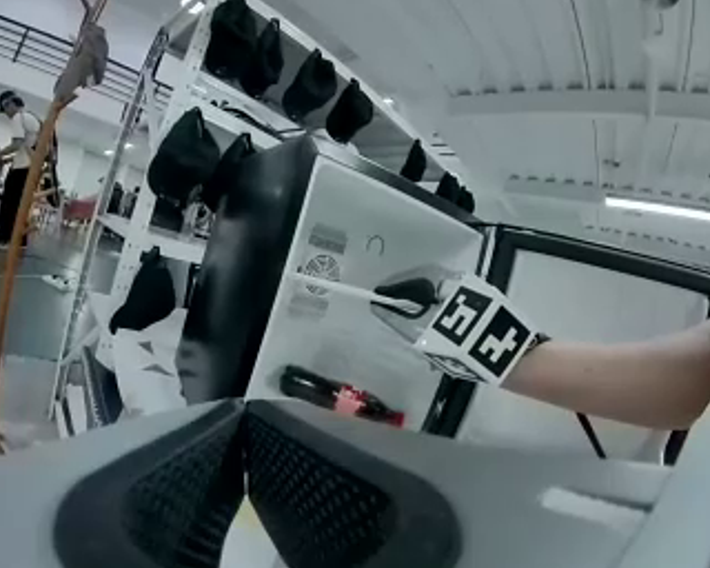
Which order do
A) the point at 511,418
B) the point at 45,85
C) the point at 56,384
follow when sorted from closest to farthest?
1. the point at 511,418
2. the point at 56,384
3. the point at 45,85

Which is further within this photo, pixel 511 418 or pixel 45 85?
pixel 45 85

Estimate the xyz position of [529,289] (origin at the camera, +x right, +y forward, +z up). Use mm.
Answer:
(299, 587, -14)

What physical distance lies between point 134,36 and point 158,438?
22.131ft

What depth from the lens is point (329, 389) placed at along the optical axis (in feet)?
2.142

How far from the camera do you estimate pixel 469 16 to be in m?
1.926

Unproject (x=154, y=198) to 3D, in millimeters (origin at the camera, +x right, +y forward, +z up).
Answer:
(-526, 760, 225)

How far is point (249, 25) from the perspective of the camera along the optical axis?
0.768 metres

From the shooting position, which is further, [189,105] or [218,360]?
[189,105]

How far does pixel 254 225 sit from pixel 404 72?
2885 mm

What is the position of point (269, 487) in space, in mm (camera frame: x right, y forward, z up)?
(-24, 100, -67)

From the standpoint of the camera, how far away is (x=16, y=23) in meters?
2.680

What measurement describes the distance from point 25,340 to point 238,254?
1.593 m

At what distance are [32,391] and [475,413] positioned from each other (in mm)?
1704

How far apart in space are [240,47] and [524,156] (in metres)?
3.867

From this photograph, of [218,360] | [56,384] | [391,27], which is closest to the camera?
[218,360]

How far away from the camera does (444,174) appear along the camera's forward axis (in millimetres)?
2050

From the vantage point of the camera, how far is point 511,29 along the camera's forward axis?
6.457 feet

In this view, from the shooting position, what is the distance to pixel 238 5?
73.7 centimetres

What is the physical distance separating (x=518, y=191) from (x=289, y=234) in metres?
4.944

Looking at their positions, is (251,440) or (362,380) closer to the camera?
(251,440)

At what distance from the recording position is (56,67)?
3.539 meters

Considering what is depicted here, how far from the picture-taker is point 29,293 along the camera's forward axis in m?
1.577
